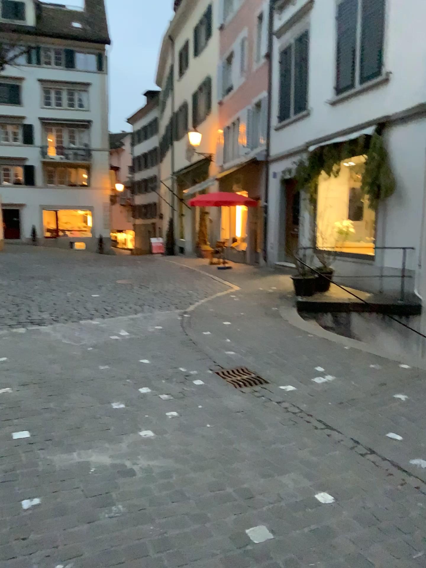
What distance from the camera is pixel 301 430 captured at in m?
3.23

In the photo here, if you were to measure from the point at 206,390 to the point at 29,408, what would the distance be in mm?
1406

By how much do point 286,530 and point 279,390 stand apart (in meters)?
1.88

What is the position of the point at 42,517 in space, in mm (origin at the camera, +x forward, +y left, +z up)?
(2189, 792, -1115)

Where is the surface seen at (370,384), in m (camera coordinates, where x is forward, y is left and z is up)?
(4.06, -1.37, -0.92)

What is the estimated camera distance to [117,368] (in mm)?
4480

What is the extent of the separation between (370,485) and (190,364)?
7.93 ft

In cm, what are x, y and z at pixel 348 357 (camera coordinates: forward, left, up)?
(477, -138, -81)

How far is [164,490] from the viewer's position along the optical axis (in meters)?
2.43

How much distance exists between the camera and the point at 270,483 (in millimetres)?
2525

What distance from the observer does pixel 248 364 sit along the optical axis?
4695mm

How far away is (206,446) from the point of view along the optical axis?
2.96 metres

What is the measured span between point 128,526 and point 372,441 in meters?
1.70

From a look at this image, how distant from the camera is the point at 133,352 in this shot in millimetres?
4961

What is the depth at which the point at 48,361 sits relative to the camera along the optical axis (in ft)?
14.9

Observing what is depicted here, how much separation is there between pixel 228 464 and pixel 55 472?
968mm

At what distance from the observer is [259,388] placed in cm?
405
